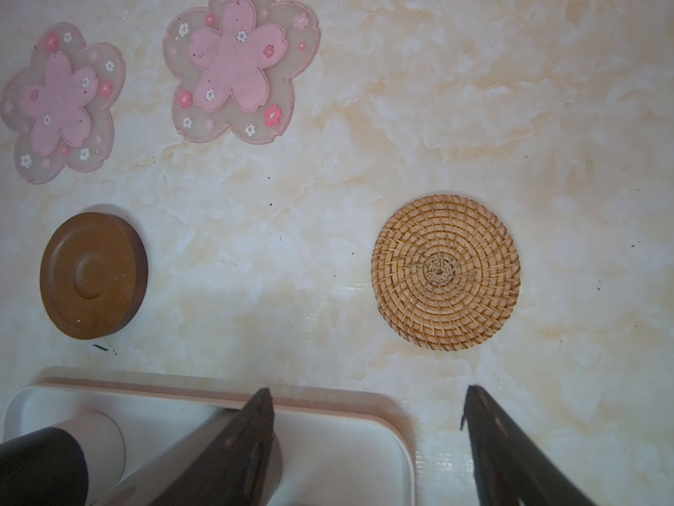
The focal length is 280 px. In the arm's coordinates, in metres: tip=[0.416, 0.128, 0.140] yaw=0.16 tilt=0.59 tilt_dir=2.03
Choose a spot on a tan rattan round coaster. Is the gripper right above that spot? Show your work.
Tan rattan round coaster: at (445, 262)
Going straight down, the gripper lands at: (395, 328)
Offset right in the picture ≈ 0.037 m
Offset up in the picture ≈ 0.046 m
Picture right, in the arm's axes = (cos(yaw), sin(yaw)) = (cos(0.16), sin(0.16)) = (0.987, 0.159)
Picture up, in the arm's axes = (-sin(yaw), cos(yaw)) = (-0.159, 0.987)
Move = offset right * picture right + offset up * picture up = 0.037 * (0.987, 0.159) + 0.046 * (-0.159, 0.987) = (0.029, 0.051) m
Target = tip + move = (0.416, 0.128) + (0.029, 0.051) = (0.445, 0.179) m
Length of the move = sqrt(0.029^2 + 0.051^2) = 0.059 m
Lined up (within 0.02 m)? 0.059 >= 0.02, so no
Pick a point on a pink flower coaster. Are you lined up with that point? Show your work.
Pink flower coaster: at (60, 95)
Going straight down, the gripper lands at: (395, 328)
Offset right in the picture ≈ -0.342 m
Offset up in the picture ≈ 0.208 m
Picture right, in the arm's axes = (cos(yaw), sin(yaw)) = (cos(0.16), sin(0.16)) = (0.987, 0.159)
Picture up, in the arm's axes = (-sin(yaw), cos(yaw)) = (-0.159, 0.987)
Move = offset right * picture right + offset up * picture up = -0.342 * (0.987, 0.159) + 0.208 * (-0.159, 0.987) = (-0.371, 0.151) m
Target = tip + move = (0.416, 0.128) + (-0.371, 0.151) = (0.045, 0.279) m
Length of the move = sqrt((-0.371)^2 + 0.151^2) = 0.401 m
Lined up (within 0.02 m)? 0.401 >= 0.02, so no
